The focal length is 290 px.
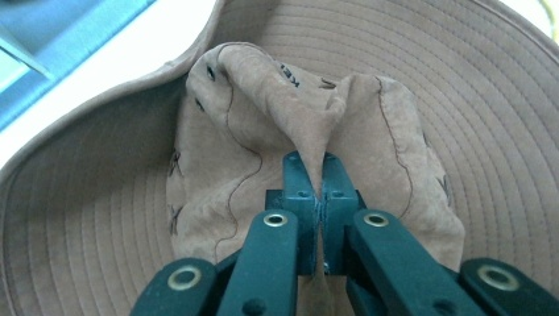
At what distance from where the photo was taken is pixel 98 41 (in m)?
1.214

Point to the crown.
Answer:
[317, 125]

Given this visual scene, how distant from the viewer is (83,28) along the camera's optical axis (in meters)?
1.256

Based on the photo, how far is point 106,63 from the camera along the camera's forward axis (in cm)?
36.3

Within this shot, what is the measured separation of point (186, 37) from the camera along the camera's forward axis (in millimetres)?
365

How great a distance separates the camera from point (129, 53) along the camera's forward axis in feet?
1.196

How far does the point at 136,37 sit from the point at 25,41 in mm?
1361

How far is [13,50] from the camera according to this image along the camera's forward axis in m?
1.087

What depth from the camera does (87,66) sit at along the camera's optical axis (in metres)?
0.364

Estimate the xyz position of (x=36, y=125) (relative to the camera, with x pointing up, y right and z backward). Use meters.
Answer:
(0.039, -0.293, -0.341)

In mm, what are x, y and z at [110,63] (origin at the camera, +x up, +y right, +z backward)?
(121, -217, -363)

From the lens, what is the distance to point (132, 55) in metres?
0.362
